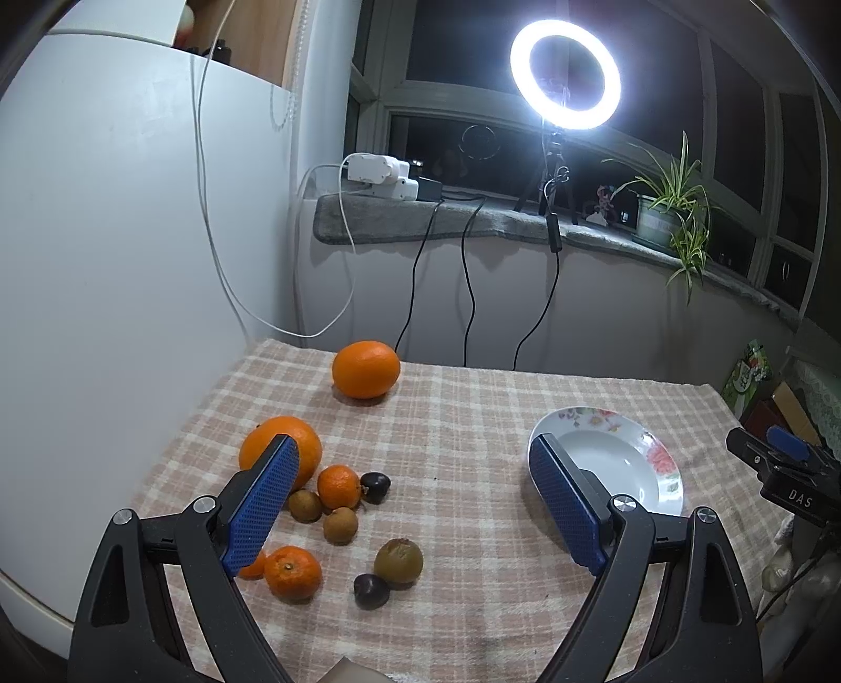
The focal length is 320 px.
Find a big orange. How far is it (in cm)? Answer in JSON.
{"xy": [366, 368], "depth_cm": 33.8}
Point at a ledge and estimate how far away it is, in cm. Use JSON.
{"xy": [378, 221], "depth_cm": 51.0}
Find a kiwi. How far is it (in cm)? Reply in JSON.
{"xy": [398, 563], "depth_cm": 17.8}
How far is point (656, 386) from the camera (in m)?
0.431
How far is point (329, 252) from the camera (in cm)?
54.5
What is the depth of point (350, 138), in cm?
97.4
